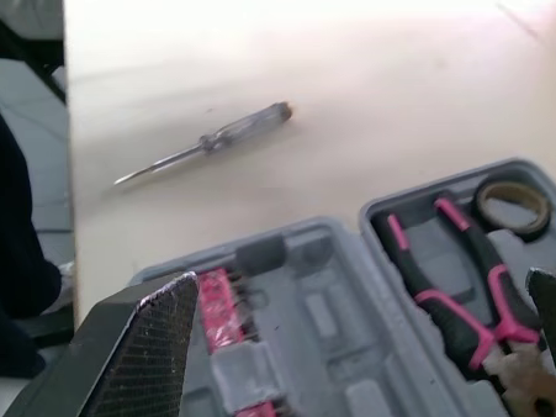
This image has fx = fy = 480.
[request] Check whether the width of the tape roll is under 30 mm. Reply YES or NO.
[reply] NO
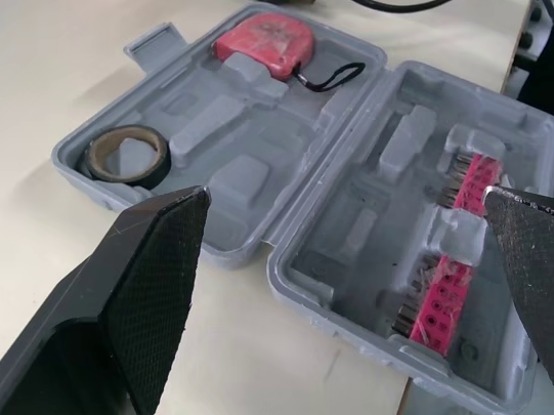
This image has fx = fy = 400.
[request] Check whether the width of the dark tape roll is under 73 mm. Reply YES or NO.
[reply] YES
